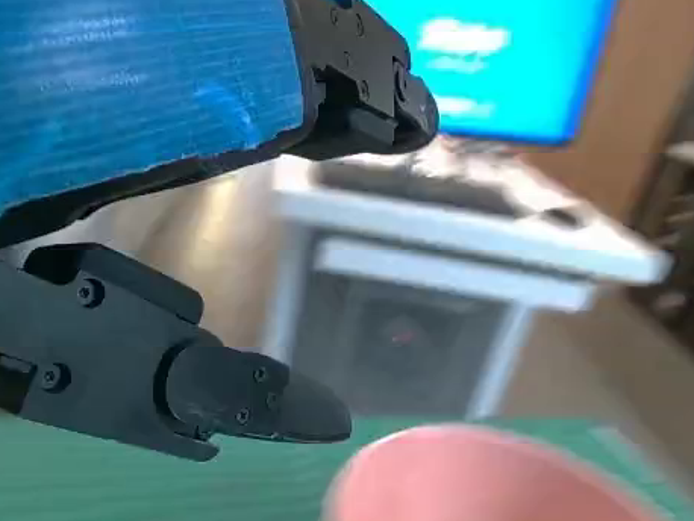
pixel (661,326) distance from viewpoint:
287.0 centimeters
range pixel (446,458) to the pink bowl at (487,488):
3.2 centimeters
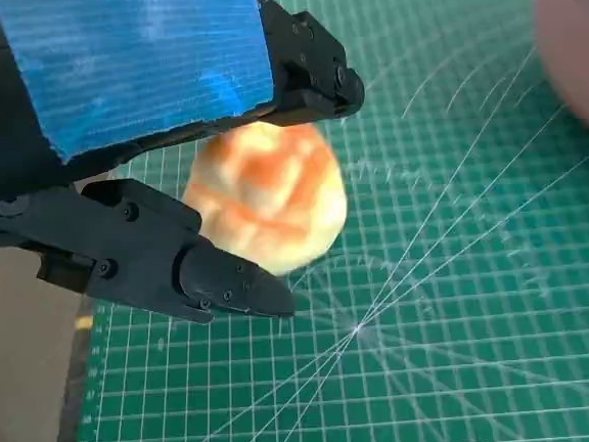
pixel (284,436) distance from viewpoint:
16.3 centimeters
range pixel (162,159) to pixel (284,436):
15.9 centimeters
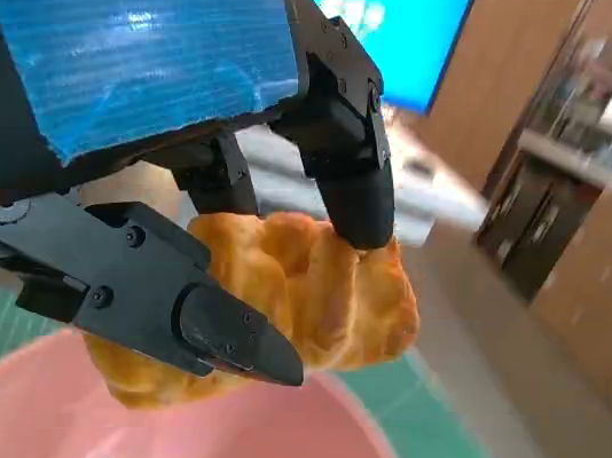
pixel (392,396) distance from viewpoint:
40.8 centimeters
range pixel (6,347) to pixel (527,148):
316.5 centimeters
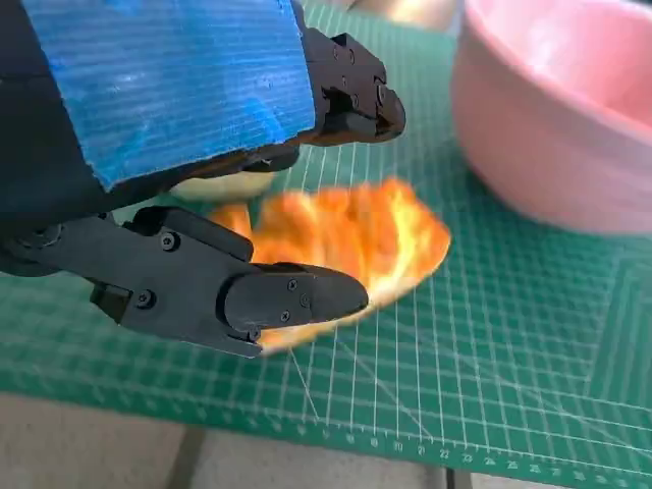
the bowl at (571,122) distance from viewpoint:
17.8 centimeters
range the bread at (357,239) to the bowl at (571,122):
11.2 centimeters
